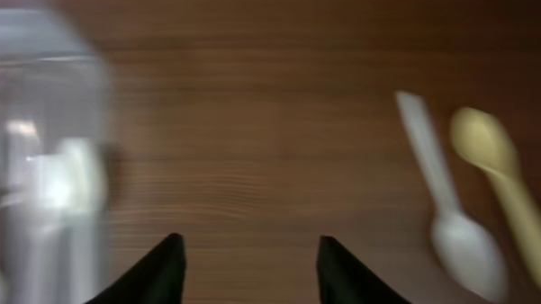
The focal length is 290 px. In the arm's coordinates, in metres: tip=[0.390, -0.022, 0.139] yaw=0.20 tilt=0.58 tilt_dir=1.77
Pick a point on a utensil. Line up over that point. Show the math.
Utensil: at (464, 242)
Where the gripper would land: (249, 210)
Error right in the picture ~ 0.172 m
Error up in the picture ~ -0.023 m
Picture right, in the arm's axes = (cos(yaw), sin(yaw)) = (cos(0.20), sin(0.20)) = (0.980, 0.199)
Picture up, in the arm's axes = (-sin(yaw), cos(yaw)) = (-0.199, 0.980)
Move = error right * picture right + error up * picture up = 0.172 * (0.980, 0.199) + (-0.023) * (-0.199, 0.980) = (0.173, 0.012) m
Target = tip + move = (0.390, -0.022) + (0.173, 0.012) = (0.563, -0.010) m
Length of the move = sqrt(0.173**2 + 0.012**2) = 0.173 m
Already lined up (within 0.02 m)? 0.173 >= 0.02, so no
